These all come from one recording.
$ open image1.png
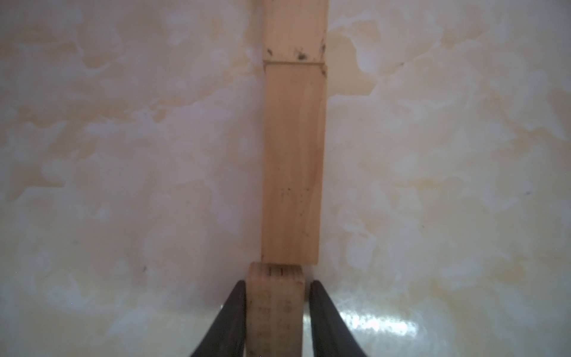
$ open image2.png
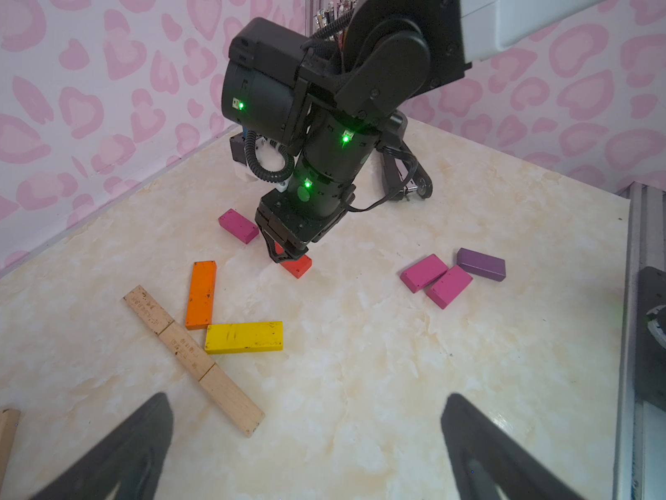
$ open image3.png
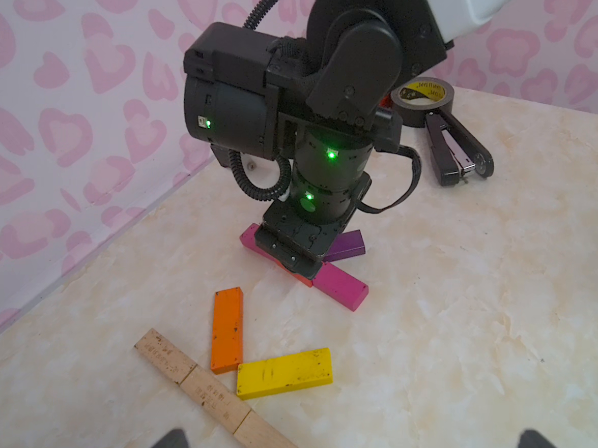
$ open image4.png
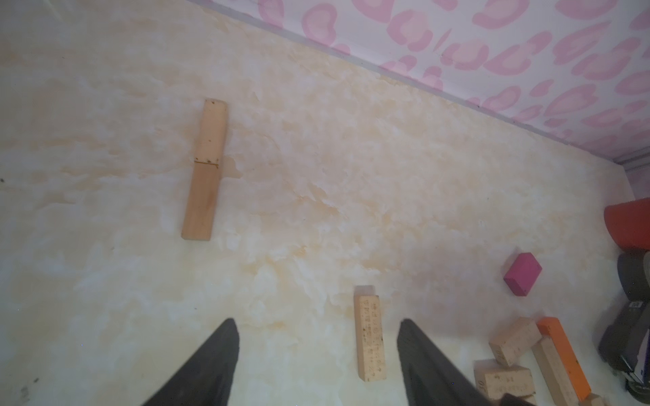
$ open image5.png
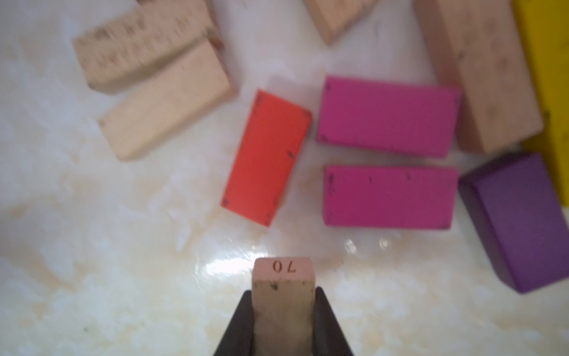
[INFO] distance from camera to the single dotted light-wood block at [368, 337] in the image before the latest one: 242 millimeters.
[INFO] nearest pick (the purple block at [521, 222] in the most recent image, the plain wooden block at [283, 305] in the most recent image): The plain wooden block.
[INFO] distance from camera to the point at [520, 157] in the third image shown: 468 millimeters.
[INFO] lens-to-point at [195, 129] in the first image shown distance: 91 millimeters.
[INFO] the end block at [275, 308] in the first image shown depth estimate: 79 millimeters.
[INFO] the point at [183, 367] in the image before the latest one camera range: 69 millimeters.
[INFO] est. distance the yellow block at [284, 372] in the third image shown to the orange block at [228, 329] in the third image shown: 81 millimeters.
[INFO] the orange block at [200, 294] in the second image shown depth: 347 millimeters.
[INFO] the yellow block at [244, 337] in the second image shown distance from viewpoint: 322 millimeters.
